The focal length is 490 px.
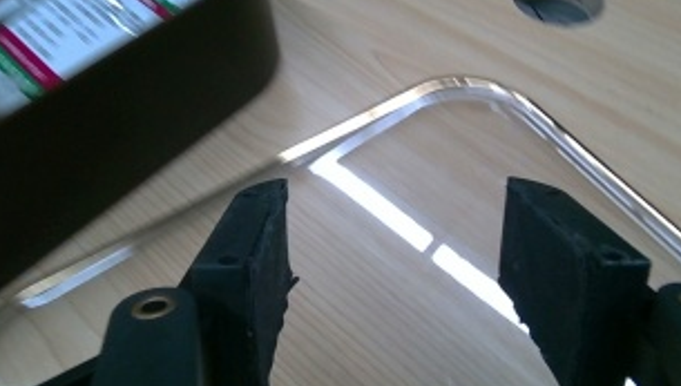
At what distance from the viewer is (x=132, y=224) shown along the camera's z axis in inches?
7.85

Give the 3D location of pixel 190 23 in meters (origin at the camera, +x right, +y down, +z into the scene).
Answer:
(-0.055, -0.063, 0.180)

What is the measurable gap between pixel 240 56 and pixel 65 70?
66 millimetres

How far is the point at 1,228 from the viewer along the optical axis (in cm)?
16.9

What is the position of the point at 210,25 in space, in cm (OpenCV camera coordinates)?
(-5.0, -6.5, 18.7)

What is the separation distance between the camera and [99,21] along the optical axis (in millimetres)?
190

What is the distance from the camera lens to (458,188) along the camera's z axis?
20.1 centimetres

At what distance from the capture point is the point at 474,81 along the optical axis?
0.232m

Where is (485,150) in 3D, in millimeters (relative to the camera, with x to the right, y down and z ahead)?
(64, -19, 210)

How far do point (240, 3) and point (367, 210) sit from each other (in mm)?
98

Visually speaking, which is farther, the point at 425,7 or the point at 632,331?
the point at 425,7

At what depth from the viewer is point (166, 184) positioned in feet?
0.686

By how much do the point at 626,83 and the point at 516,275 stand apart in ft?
0.592

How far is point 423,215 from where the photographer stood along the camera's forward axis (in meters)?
0.195

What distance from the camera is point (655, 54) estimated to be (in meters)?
0.236

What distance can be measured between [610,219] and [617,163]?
2.9 cm

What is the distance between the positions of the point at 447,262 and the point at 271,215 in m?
0.111

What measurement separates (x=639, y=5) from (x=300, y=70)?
0.188 meters

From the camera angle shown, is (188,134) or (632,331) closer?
(632,331)

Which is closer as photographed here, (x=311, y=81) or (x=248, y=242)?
(x=248, y=242)

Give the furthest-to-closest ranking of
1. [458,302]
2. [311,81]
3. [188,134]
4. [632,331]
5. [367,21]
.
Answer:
[367,21] → [311,81] → [188,134] → [458,302] → [632,331]

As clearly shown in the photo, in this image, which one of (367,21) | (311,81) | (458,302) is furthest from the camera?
(367,21)

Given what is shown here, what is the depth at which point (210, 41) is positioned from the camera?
191 millimetres
